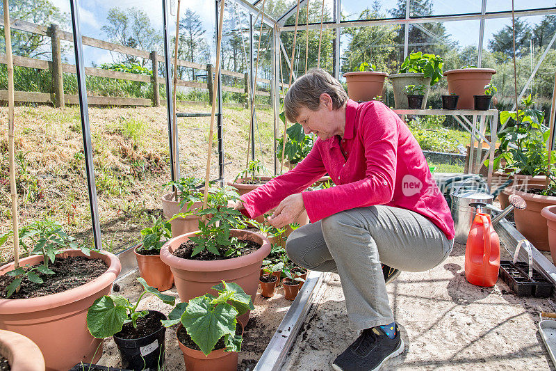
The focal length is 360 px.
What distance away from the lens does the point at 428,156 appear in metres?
5.97

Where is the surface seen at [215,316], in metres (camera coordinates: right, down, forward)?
(-0.20, 0.43, 1.17)

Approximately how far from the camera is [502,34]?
408 centimetres

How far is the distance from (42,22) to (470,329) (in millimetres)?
2814

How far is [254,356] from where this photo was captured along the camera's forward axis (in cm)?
143

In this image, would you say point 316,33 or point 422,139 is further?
point 422,139

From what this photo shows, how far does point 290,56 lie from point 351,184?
3.96m

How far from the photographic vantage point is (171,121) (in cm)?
245

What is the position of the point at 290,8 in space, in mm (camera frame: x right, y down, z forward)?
(136, -1968, 3996)

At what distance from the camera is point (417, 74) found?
3.27 meters

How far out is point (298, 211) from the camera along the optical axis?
133cm

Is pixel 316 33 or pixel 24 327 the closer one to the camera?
pixel 24 327

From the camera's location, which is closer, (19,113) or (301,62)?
(19,113)

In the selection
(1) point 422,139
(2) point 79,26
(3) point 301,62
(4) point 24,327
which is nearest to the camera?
(4) point 24,327

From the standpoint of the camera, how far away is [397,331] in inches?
56.3

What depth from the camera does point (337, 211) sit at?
51.2 inches

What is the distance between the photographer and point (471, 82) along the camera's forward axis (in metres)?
3.14

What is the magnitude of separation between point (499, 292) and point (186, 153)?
3.39m

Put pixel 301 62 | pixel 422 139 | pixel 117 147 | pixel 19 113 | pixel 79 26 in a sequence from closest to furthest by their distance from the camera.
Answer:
pixel 79 26
pixel 19 113
pixel 117 147
pixel 301 62
pixel 422 139

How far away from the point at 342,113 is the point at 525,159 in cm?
237

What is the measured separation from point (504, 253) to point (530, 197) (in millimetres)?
438

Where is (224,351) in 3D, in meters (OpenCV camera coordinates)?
(-0.18, 0.55, 1.20)

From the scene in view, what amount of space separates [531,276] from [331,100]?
59.0 inches
